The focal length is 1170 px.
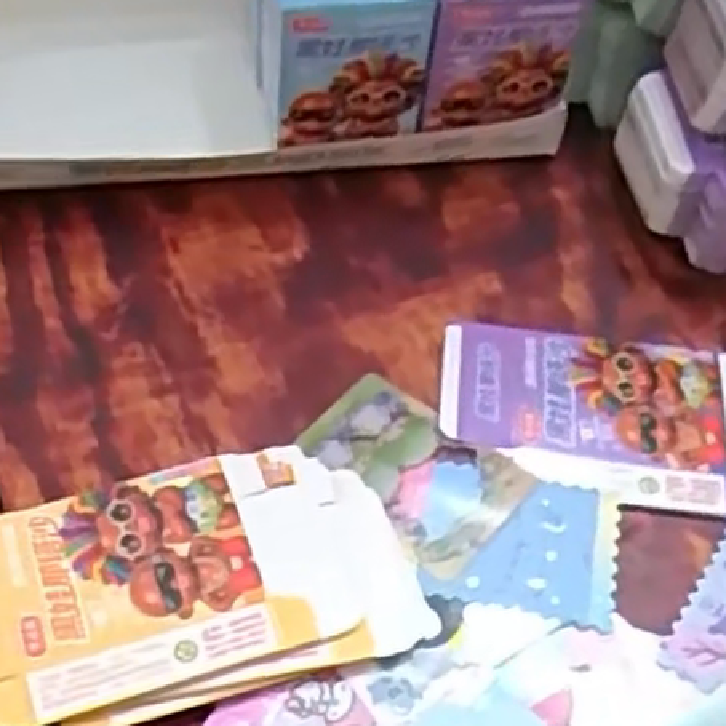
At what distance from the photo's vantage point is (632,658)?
42.3cm

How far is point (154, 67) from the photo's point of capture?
0.624m

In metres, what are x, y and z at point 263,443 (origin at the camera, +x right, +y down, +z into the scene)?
(-0.041, 0.033, 0.471)

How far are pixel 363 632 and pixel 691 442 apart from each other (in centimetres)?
16.7

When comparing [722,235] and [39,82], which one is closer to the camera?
[722,235]

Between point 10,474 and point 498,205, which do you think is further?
point 498,205

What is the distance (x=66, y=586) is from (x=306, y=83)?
244mm

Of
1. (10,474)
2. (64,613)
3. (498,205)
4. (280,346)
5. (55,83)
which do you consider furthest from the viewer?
(55,83)

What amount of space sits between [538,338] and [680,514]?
0.329ft

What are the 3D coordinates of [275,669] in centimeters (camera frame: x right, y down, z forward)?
(-3.1, 10.7, 40.2)

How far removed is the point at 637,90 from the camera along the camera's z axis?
552 millimetres

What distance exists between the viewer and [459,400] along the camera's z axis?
49.0cm

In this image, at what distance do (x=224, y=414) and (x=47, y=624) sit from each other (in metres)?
0.121

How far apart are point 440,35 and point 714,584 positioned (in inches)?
10.09

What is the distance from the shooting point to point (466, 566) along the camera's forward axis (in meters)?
0.440

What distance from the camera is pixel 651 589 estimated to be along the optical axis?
442mm

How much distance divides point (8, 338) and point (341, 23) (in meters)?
0.193

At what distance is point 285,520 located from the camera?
1.429ft

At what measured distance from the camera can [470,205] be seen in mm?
565

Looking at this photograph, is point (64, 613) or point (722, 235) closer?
point (64, 613)

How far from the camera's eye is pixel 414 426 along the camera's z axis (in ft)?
1.576

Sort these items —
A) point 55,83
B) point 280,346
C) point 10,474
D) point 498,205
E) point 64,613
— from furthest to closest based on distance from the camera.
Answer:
point 55,83, point 498,205, point 280,346, point 10,474, point 64,613

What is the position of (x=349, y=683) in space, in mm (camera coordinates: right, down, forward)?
(-5, 114, 407)
